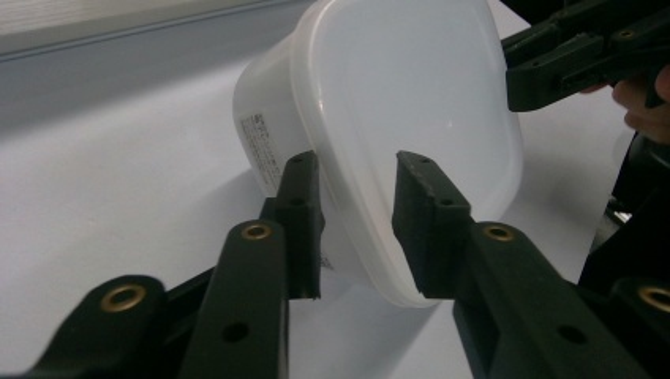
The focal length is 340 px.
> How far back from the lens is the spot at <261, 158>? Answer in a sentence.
The camera sees the spot at <261, 158> at a depth of 15.2 centimetres.
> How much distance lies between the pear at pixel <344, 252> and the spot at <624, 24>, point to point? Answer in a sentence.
I'd need a view that shows the pear, and this one doesn't.
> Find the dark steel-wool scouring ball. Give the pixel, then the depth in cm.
I don't see the dark steel-wool scouring ball anywhere in the frame.
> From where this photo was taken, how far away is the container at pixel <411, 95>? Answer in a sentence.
The camera sees the container at pixel <411, 95> at a depth of 13.5 centimetres.
